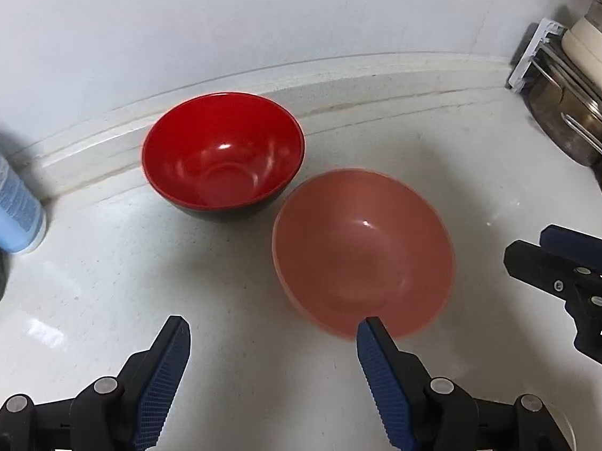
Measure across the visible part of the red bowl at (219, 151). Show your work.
True span ≈ 12.0 cm
Opposite edges: (141, 160), (304, 145)
Span in the image = sqrt((304 - 141)^2 + (160 - 145)^2) = 164 px
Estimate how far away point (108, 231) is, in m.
0.260
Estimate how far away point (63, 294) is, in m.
0.231
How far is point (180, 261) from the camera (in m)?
0.251
